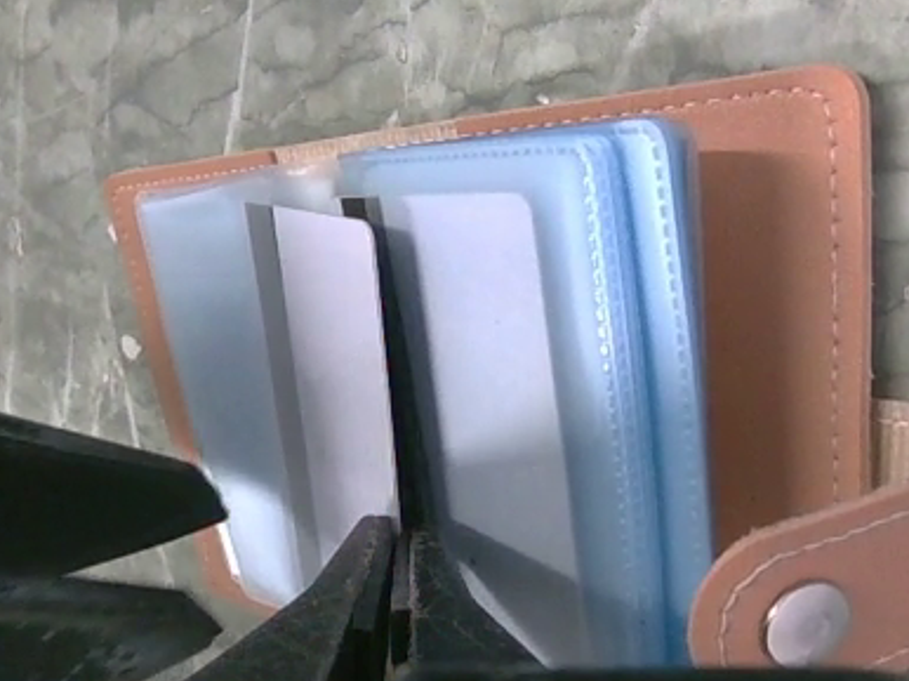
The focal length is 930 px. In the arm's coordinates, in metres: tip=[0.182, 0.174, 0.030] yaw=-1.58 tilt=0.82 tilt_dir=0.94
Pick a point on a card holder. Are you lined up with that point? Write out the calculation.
Card holder: pixel (808, 569)
Going straight down, the gripper lands at: (501, 477)
Error right in the picture ≈ 0.065 m
Error up in the picture ≈ 0.028 m, ignoring height (the point only appears below the landing spot because of the viewpoint)
Picture right, in the arm's axes = (cos(yaw), sin(yaw)) = (cos(-1.58), sin(-1.58)) = (-0.009, -1.000)
Picture up, in the arm's axes = (-sin(yaw), cos(yaw)) = (1.000, -0.009)
Move = error right * picture right + error up * picture up = 0.065 * (-0.009, -1.000) + 0.028 * (1.000, -0.009) = (0.027, -0.065) m
Goal = tip + move = (0.182, 0.174) + (0.027, -0.065) = (0.209, 0.109) m
Distance to move = sqrt(0.027^2 + (-0.065)^2) = 0.070 m
Lined up (within 0.02 m)? 0.070 >= 0.02, so no
